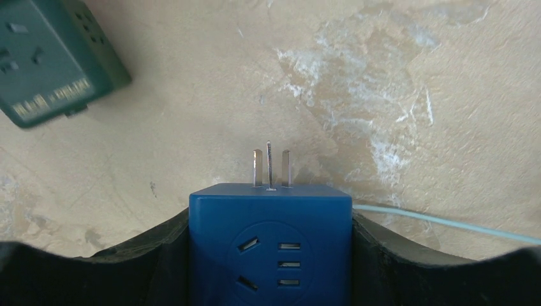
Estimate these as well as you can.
Tell me: the surface at (138,38) or the blue plug cube near (270,245), which is nearer the camera?
Answer: blue plug cube near (270,245)
Quick one: the surface at (227,139) or the surface at (356,33), which is farther out from the camera?
Answer: surface at (227,139)
how far away is the dark green cube near (54,57) from the camera in this shot
Use cm. Digits only.
Answer: 14.2
what is distance between the dark green cube near (54,57) and the blue plug cube near (270,245)
Use cm. Digits only.
Answer: 14.7
